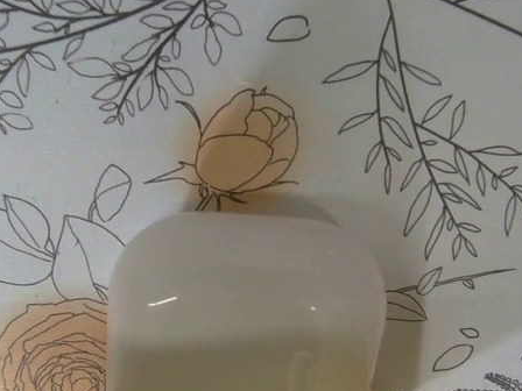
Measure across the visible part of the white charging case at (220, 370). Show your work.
Physical size ≈ 4.2 cm
Edge pixels: (109, 368), (372, 373)
Size in pixels = √((372 - 109)² + (373 - 368)²) = 263 px
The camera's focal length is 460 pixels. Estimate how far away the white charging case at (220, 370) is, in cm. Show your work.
Depth = focal length · physical size / size in pixels = 460 · 4.2 / 263 = 7.3 cm
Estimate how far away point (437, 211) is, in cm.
8.3
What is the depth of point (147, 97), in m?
0.075
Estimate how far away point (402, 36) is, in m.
0.074
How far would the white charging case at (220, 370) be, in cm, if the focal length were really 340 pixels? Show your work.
Depth = focal length · physical size / size in pixels = 340 · 4.2 / 263 = 5.4 cm
